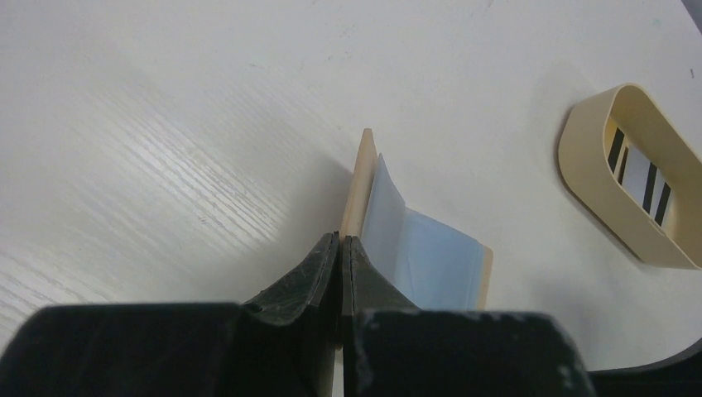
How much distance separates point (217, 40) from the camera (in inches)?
7.85

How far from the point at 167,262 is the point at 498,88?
0.876 feet

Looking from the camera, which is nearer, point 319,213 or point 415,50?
point 319,213

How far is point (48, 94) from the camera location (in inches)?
6.47

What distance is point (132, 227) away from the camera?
172mm

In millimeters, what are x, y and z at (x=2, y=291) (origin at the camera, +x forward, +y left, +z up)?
(150, 149, -38)

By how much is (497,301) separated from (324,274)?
0.207 meters

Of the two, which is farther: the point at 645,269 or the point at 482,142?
the point at 645,269

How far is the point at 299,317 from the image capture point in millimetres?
66

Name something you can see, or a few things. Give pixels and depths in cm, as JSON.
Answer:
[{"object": "card holder", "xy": [358, 187], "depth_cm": 16.0}]

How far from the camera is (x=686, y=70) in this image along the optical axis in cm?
43.2

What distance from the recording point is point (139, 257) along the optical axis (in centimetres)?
17.2

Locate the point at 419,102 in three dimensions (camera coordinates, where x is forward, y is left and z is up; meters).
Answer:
(0.254, -0.045, 0.071)

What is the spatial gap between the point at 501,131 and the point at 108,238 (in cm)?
27.1

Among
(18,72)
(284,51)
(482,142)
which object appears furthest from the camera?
(482,142)

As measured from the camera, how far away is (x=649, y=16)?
407 millimetres

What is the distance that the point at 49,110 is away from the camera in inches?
6.44

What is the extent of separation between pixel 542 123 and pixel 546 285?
0.450ft
